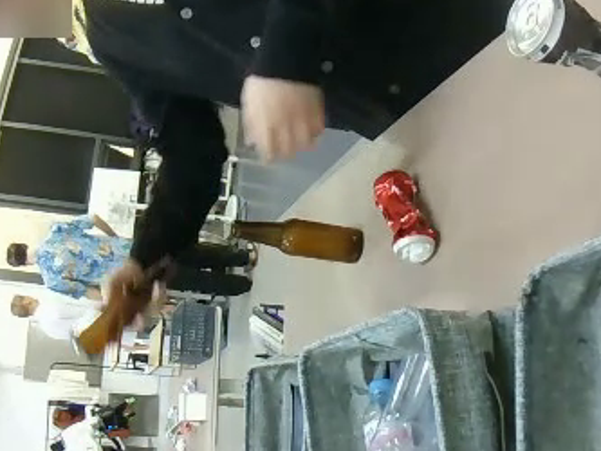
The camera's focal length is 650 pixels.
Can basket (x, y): (571, 406)
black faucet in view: No
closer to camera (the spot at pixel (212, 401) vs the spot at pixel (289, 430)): The spot at pixel (289, 430)
